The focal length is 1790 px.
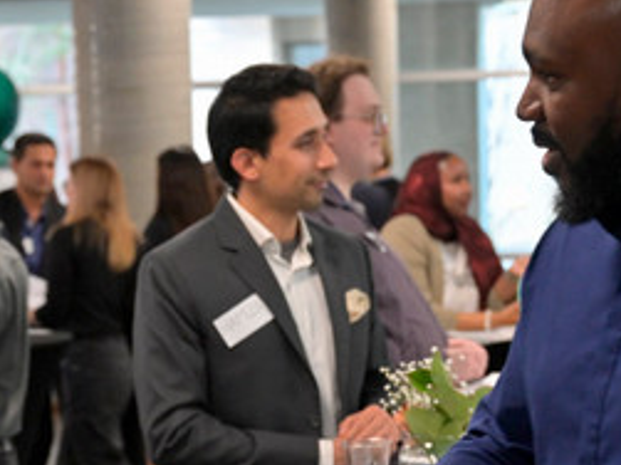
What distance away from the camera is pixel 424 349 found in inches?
171

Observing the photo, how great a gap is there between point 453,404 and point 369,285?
52cm

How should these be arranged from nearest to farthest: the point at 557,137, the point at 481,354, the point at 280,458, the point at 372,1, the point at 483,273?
the point at 557,137, the point at 280,458, the point at 481,354, the point at 483,273, the point at 372,1

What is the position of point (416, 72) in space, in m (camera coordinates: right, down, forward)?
(1.15, -1.72, 19.61)

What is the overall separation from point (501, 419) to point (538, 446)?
0.17 meters

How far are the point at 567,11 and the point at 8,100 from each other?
1109 centimetres

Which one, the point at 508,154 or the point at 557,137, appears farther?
the point at 508,154

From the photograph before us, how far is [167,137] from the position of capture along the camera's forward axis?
9.29 meters

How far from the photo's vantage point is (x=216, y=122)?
4.06 m

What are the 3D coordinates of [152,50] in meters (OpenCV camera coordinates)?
(-0.82, -0.93, 9.27)

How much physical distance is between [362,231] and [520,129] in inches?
612

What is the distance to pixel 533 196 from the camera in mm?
19724

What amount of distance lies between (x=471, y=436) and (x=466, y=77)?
57.6 ft

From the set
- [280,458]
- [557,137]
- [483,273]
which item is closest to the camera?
[557,137]

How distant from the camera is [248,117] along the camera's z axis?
3.96 m

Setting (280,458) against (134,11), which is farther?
(134,11)

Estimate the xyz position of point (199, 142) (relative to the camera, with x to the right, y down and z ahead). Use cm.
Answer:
(-131, -106, 2120)

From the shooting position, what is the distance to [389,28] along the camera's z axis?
1720 cm

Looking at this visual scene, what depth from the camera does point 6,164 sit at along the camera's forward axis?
12.4 meters

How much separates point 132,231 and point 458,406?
13.0 feet

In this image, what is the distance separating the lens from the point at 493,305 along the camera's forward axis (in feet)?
26.1

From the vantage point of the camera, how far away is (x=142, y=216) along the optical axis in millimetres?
9292

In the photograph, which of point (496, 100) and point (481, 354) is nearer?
point (481, 354)
